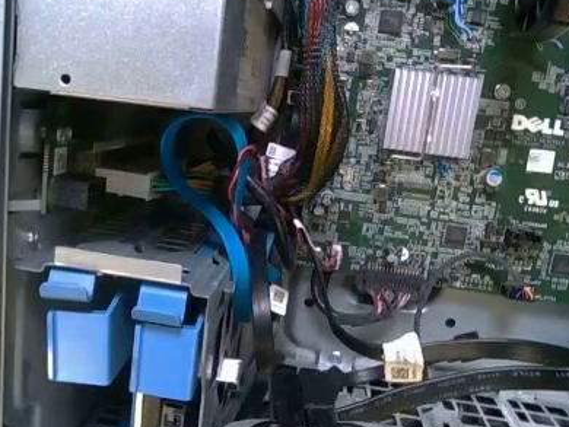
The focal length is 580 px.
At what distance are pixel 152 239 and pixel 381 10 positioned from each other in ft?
0.552

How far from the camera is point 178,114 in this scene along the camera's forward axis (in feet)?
0.778

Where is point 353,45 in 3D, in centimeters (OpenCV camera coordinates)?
(3.5, -8.6, 29.8)

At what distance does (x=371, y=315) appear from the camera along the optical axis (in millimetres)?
313

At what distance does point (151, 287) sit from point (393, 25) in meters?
0.187

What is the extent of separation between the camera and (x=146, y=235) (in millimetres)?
223

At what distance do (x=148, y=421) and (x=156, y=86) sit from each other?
0.117m

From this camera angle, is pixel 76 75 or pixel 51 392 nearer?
pixel 76 75

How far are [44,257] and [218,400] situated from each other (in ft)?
0.308

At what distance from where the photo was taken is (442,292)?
0.330 meters

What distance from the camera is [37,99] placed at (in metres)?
0.193

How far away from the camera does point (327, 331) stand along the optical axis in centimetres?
34.0

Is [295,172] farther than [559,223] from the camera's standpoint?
No

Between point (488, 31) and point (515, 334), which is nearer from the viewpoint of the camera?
point (488, 31)

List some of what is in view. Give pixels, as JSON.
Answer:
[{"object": "flat black wire", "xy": [525, 378]}, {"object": "blue wire", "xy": [222, 225]}]

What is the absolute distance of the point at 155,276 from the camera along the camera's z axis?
0.612 ft

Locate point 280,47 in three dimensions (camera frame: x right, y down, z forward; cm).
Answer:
(-0.2, -8.7, 30.3)

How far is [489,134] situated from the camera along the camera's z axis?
303 millimetres
